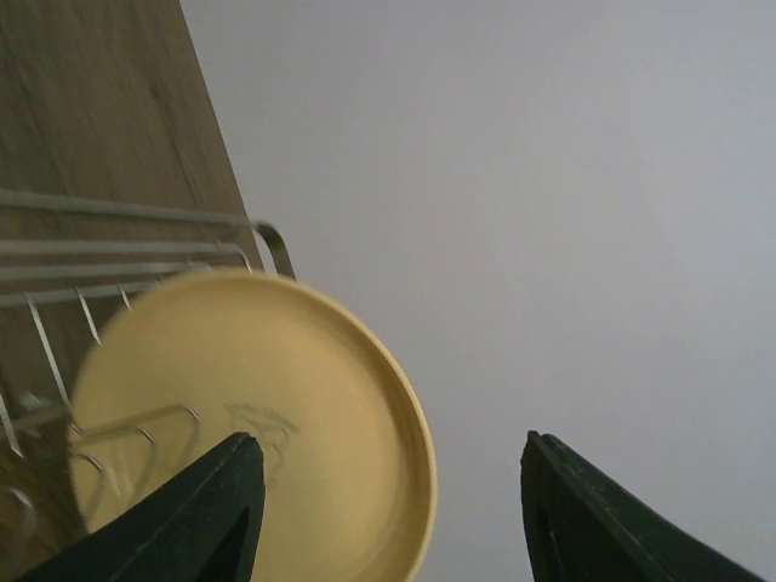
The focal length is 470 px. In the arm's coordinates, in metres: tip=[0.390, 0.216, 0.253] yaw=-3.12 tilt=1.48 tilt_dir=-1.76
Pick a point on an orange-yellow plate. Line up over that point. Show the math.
Orange-yellow plate: pixel (270, 363)
Going straight down, the gripper lands: left of the picture
Gap right in the picture: about 0.065 m
Gap up in the picture: about 0.119 m
Picture right, in the arm's axes = (cos(yaw), sin(yaw)) = (cos(-3.12), sin(-3.12)) = (-1.000, -0.022)
Picture up, in the arm's axes = (-sin(yaw), cos(yaw)) = (0.022, -1.000)
Move = gap right * picture right + gap up * picture up = 0.065 * (-1.000, -0.022) + 0.119 * (0.022, -1.000) = (-0.062, -0.120) m
New position = tip + move = (0.390, 0.216) + (-0.062, -0.120) = (0.328, 0.096) m
Length of the move = sqrt((-0.062)^2 + (-0.120)^2) = 0.135 m
Lined up before the move (within 0.02 m)? 0.135 >= 0.02, so no
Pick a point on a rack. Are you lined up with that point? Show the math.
Rack: pixel (41, 263)
Going straight down, the gripper lands: left of the picture
Gap right in the picture: about -0.015 m (as if seen from straight overhead; perspective puts the point's pixel right of the landing spot)
Gap up in the picture: about 0.180 m
Picture right, in the arm's axes = (cos(yaw), sin(yaw)) = (cos(-3.12), sin(-3.12)) = (-1.000, -0.022)
Picture up, in the arm's axes = (-sin(yaw), cos(yaw)) = (0.022, -1.000)
Move = gap right * picture right + gap up * picture up = -0.015 * (-1.000, -0.022) + 0.180 * (0.022, -1.000) = (0.019, -0.180) m
New position = tip + move = (0.390, 0.216) + (0.019, -0.180) = (0.409, 0.036) m
Length of the move = sqrt(0.019^2 + (-0.180)^2) = 0.181 m
Lined up (within 0.02 m)? 0.181 >= 0.02, so no
